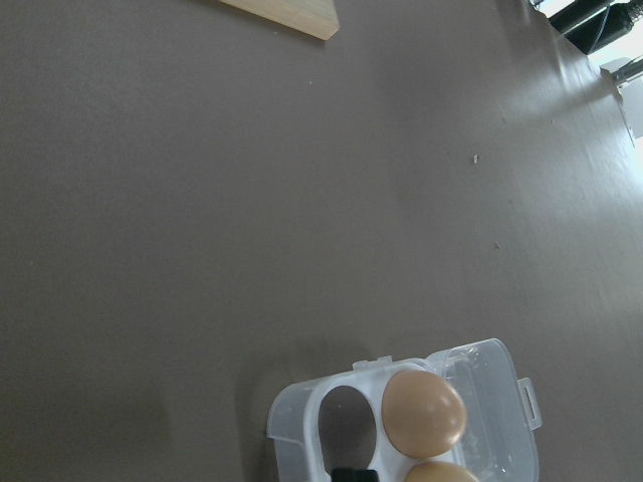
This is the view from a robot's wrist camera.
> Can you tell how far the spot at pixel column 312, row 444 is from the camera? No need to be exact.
It's about 0.20 m away.
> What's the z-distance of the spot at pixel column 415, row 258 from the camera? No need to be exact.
That's 0.35 m.
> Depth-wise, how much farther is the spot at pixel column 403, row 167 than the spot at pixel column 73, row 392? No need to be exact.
The spot at pixel column 403, row 167 is 0.20 m farther back.
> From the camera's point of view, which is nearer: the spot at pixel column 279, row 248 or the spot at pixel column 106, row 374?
the spot at pixel column 106, row 374
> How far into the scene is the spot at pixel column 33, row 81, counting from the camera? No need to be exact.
Roughly 0.20 m from the viewpoint.
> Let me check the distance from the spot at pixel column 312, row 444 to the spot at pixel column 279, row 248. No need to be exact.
~0.11 m
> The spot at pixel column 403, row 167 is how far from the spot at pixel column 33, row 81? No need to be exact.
About 0.26 m.
